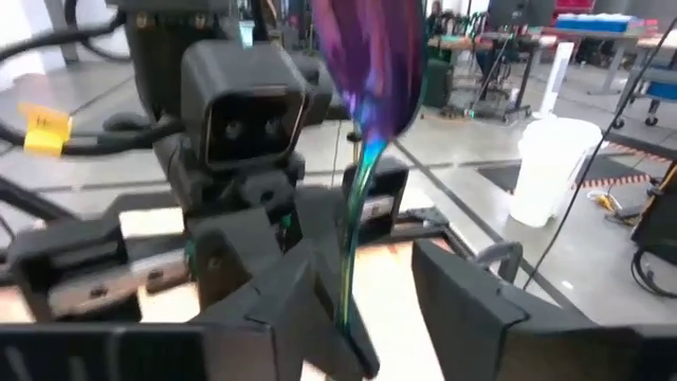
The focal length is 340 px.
Point the gripper at the iridescent spoon at (372, 74): going by the camera picture, up or down?
up

